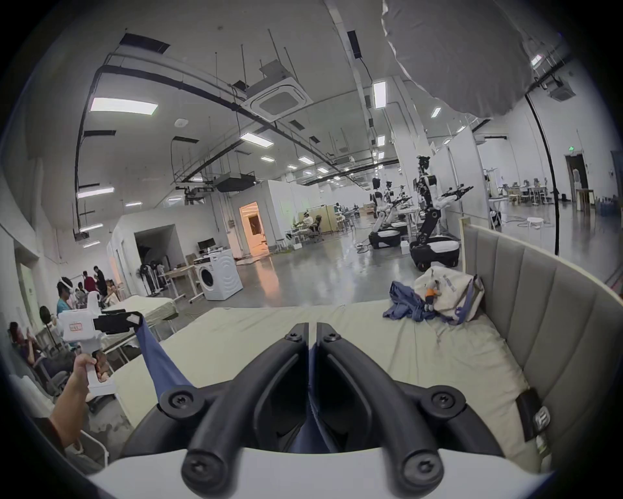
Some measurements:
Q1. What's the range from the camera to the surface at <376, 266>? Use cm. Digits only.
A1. 297

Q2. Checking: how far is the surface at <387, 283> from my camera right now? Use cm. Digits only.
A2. 224

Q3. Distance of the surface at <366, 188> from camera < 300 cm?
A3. No.

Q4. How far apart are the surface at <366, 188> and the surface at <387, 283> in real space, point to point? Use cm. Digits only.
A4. 588

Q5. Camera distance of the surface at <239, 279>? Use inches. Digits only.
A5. 134

